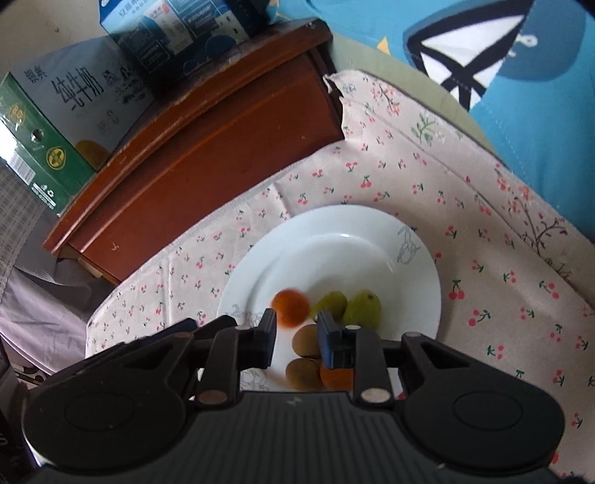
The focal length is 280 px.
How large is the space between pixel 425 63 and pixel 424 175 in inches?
4.66

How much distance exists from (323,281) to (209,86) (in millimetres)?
230

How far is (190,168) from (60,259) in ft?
1.490

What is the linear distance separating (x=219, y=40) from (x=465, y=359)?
52.3 centimetres

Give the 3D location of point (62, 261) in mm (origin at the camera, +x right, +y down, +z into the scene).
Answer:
(-533, 24, 472)

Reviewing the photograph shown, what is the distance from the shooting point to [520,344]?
0.136 meters

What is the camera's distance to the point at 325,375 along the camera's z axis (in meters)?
0.173

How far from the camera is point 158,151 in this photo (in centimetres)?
28.7

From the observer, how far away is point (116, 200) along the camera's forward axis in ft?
1.011

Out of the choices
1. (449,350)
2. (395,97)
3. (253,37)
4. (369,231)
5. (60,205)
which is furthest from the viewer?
(253,37)

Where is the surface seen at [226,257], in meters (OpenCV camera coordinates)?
(-0.081, 0.008, 0.329)

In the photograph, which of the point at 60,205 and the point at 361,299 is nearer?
the point at 361,299

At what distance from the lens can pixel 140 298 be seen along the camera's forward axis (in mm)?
371

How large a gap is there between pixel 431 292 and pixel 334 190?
169mm

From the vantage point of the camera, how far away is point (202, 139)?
11.73 inches

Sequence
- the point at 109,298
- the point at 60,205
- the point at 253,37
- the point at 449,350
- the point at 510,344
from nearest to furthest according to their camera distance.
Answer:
the point at 449,350, the point at 510,344, the point at 60,205, the point at 253,37, the point at 109,298

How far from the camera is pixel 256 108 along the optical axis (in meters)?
0.292

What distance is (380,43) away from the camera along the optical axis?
0.531 feet

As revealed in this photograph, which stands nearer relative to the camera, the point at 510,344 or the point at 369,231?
the point at 510,344

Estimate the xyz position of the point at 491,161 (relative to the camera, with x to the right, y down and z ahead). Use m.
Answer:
(0.119, -0.054, 0.129)

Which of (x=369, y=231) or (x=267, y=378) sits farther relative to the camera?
(x=369, y=231)

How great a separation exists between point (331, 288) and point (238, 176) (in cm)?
20.3

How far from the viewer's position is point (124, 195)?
30.9cm
